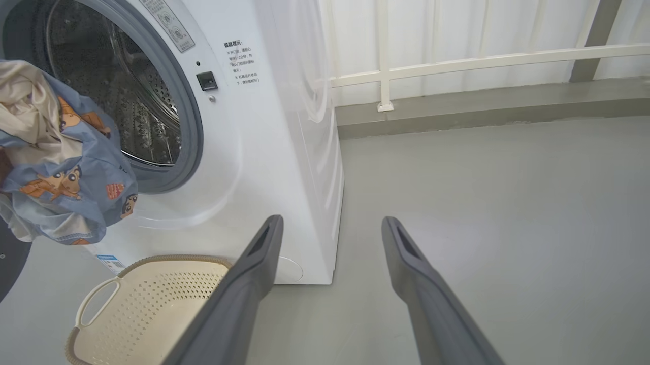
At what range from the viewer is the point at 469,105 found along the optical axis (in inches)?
40.88

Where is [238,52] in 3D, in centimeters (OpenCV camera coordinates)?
(-9.4, -14.1, 26.9)

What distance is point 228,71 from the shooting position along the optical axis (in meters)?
0.283

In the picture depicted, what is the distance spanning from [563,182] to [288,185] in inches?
30.30

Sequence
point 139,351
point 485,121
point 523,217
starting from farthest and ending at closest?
point 485,121 > point 523,217 > point 139,351

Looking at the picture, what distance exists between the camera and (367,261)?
22.50 inches

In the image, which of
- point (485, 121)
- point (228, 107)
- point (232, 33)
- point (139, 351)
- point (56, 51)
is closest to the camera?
point (232, 33)

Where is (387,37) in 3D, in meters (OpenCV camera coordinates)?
(0.235, -0.536, 0.918)

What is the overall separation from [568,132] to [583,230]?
535 mm

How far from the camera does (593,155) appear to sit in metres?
0.731

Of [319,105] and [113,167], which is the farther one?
[319,105]

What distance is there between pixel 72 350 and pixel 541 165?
1187 millimetres

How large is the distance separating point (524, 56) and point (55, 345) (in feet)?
5.598

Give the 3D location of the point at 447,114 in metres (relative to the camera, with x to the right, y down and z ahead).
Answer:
(0.506, -0.274, 1.020)

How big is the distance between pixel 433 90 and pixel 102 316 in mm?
1326

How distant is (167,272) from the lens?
0.534 metres

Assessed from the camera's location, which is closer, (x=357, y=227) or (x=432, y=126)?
(x=357, y=227)

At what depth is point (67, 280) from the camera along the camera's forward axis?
2.274 feet

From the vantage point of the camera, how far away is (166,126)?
636mm

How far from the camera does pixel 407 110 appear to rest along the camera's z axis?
1.087 meters

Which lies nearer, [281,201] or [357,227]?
[281,201]

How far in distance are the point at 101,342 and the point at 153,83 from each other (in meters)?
0.573

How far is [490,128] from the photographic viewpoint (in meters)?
0.995
